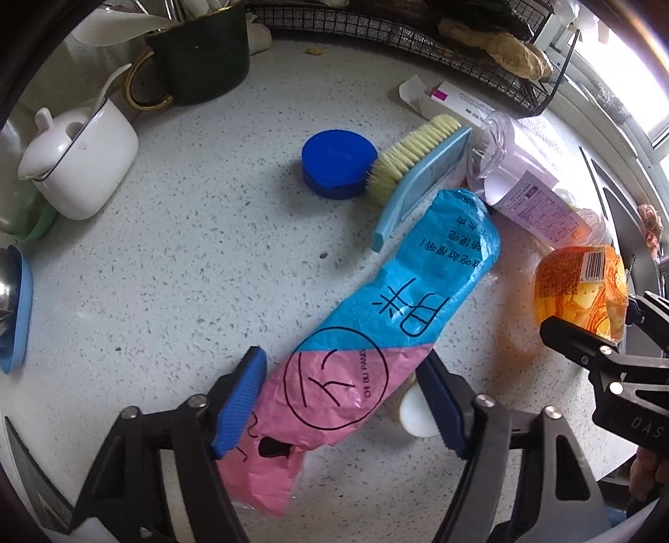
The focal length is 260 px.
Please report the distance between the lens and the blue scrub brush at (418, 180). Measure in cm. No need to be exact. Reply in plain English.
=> Measured from the camera, the blue scrub brush at (418, 180) is 12 centimetres away.
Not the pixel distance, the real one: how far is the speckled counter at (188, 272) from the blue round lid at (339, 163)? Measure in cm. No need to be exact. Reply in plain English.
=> The segment joining the speckled counter at (188, 272) and the blue round lid at (339, 163) has a length of 10 centimetres.
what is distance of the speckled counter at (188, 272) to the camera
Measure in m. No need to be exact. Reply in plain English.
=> The distance between the lens and the speckled counter at (188, 272) is 0.13 metres.
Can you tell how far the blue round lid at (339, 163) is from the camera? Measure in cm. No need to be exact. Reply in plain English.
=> The range from the camera to the blue round lid at (339, 163) is 13 centimetres.
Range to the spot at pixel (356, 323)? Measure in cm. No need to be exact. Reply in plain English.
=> Measured from the camera, the spot at pixel (356, 323) is 9 centimetres away.
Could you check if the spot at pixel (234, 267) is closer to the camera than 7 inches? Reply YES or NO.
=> YES
